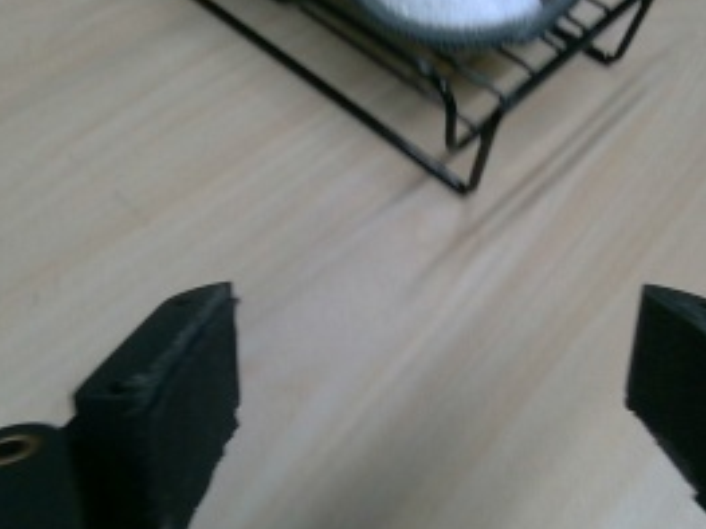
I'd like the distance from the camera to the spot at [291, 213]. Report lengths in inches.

8.1

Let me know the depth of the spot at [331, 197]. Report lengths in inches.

8.2

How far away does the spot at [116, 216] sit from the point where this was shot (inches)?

7.9

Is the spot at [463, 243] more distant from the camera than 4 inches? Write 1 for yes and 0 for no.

1

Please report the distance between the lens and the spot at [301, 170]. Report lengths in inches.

8.5

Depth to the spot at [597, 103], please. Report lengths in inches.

9.5

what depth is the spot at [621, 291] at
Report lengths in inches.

7.6

